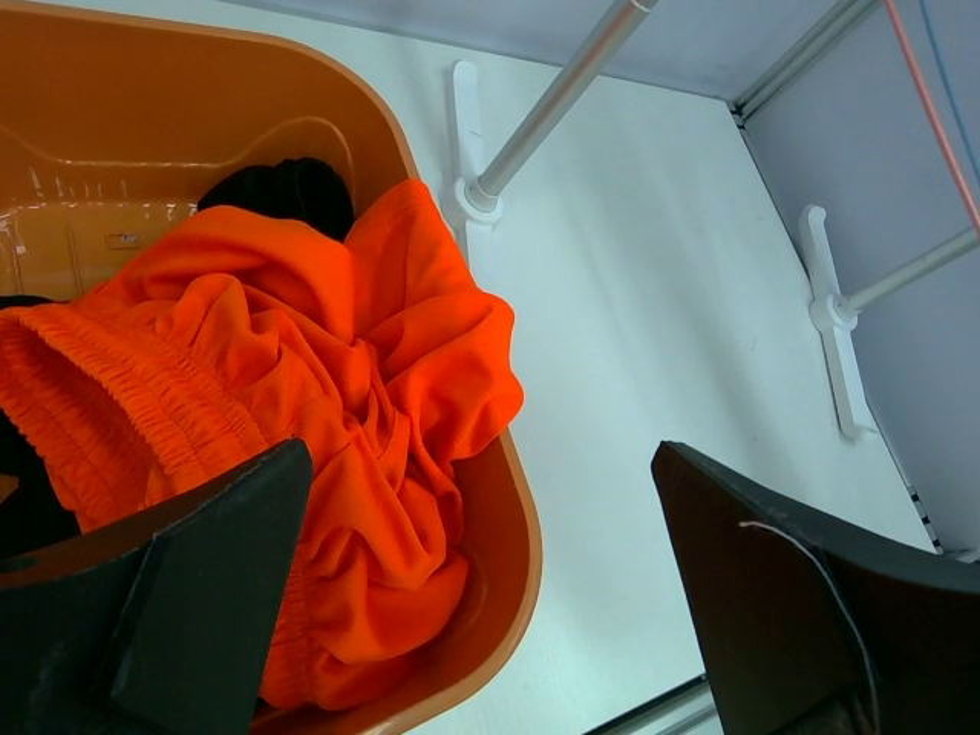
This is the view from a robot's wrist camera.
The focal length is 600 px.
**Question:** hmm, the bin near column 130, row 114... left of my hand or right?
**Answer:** left

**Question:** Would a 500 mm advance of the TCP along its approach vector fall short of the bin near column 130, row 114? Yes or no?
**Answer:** no

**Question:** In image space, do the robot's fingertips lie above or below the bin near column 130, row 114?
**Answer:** below

